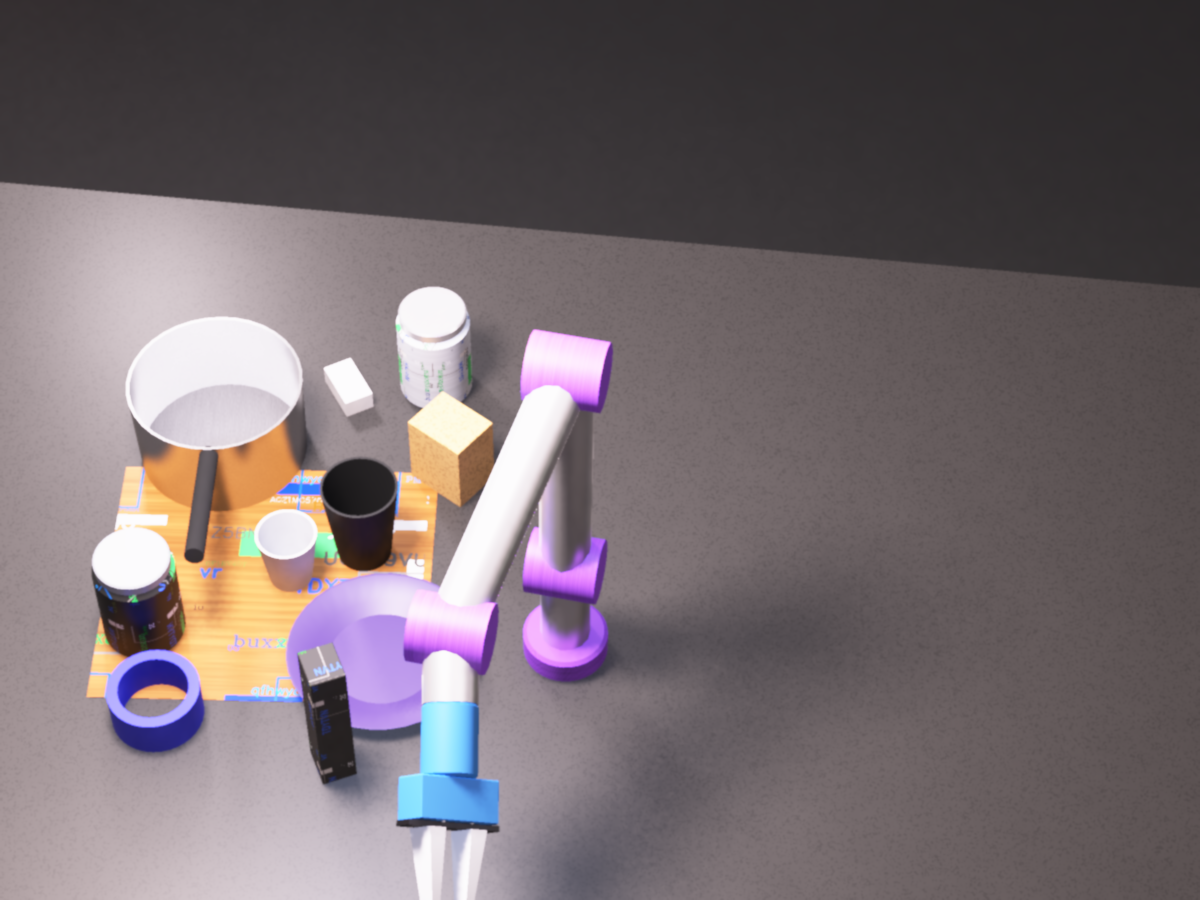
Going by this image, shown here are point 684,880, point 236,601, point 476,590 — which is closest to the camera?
point 476,590

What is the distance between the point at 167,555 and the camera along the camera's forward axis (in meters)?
2.888

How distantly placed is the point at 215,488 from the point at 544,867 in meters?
0.604

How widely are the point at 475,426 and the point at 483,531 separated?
48.4 cm

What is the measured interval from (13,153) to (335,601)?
5.981 feet

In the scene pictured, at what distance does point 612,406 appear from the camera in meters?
3.201

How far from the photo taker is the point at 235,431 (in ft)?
10.383

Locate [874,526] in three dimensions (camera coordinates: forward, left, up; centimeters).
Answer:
(308.8, -31.5, -8.8)

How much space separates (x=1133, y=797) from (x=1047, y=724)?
0.123m

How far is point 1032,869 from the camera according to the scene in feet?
9.185

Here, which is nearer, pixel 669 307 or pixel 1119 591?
pixel 1119 591

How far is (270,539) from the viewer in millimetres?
3012

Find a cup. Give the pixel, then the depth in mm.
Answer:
(361, 510), 3053 mm

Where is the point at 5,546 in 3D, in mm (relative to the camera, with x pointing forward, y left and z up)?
(3059, 676, -110)

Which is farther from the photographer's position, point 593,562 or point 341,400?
point 341,400

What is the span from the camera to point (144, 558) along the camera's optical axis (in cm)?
288.5

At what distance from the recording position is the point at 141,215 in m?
3.397

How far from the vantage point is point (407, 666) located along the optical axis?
116.21 inches

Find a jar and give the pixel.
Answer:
(138, 592)
